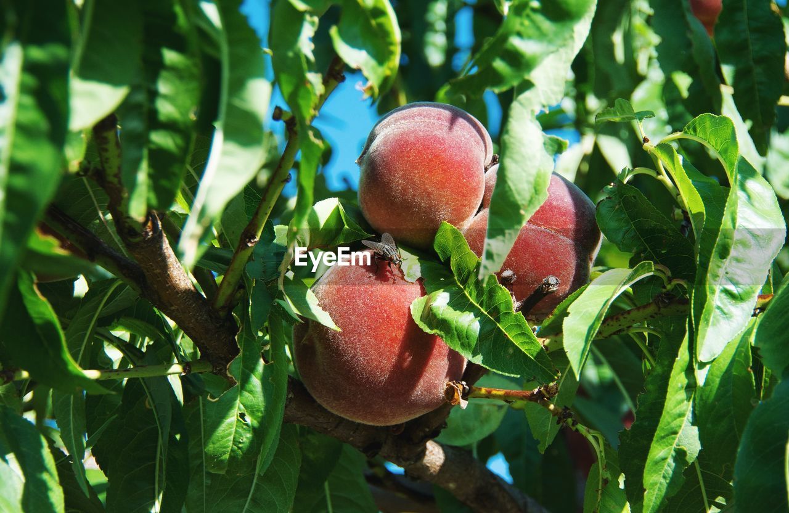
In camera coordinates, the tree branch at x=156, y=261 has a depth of 43 centimetres.
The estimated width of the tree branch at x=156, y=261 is 2 centimetres.
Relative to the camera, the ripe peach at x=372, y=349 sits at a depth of 49 centimetres.
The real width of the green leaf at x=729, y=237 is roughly 3 centimetres.
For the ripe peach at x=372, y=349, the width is 7 centimetres.
